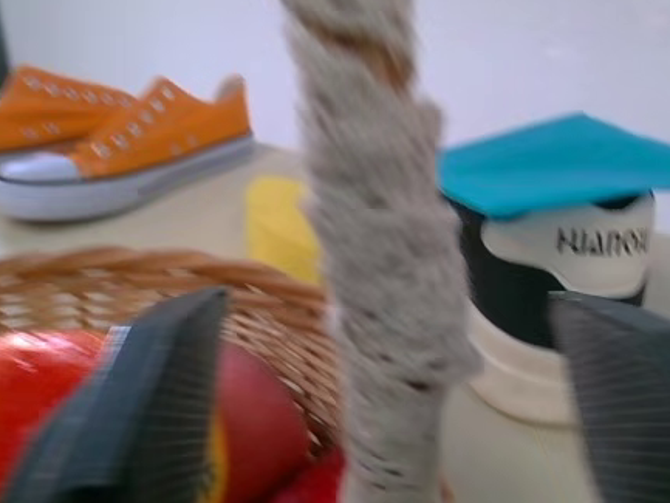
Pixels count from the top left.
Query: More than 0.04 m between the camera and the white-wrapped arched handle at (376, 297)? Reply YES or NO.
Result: YES
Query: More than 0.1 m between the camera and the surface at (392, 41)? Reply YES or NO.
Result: NO
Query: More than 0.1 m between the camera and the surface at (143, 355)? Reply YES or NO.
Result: NO
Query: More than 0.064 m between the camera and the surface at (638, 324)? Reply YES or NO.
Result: YES
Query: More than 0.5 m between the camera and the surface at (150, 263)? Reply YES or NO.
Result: NO
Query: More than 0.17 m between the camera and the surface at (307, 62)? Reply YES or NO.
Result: NO
